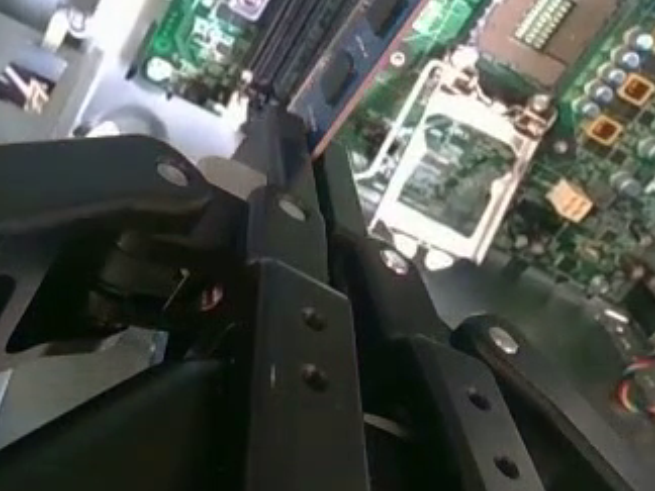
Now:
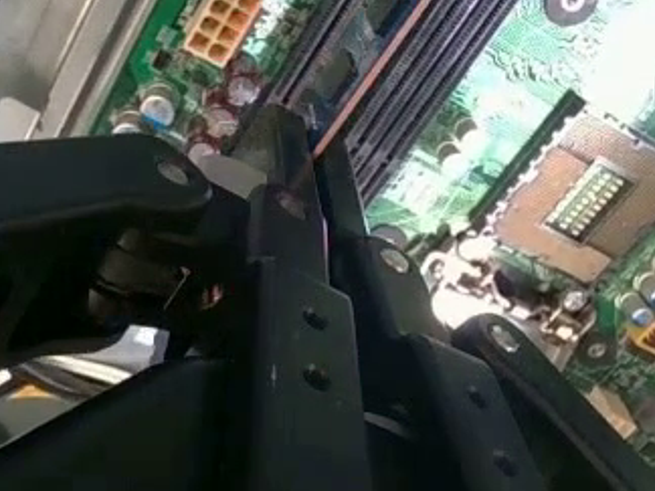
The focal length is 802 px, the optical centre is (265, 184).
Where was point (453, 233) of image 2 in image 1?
[447, 46]
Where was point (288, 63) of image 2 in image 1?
out of view
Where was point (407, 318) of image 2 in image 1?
on the gripper
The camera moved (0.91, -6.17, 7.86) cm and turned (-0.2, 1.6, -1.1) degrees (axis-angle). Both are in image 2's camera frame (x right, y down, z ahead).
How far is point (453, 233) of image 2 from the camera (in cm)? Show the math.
In image 1: (447, 46)
Lens distortion: small
With the camera's turn undone = (447, 46) rotated by (0.2, -1.6, 1.1) degrees = (426, 47)
Parallax in y = 47 - 233 = -186 px
Pixels from centre = 47 - 184 = -137 px
Depth = (focal length · move down - pixels from centre · move ahead) / parallax = (802 · (-6.17) - (-137) · 7.86) / (-186) = (-4948.34 - (-1076.82)) / (-186) = -3871.52 / (-186) = 20.8 cm
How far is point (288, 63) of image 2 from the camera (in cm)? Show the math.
In image 1: out of view, so can't triangulate
Depth ≈ 17.6 cm
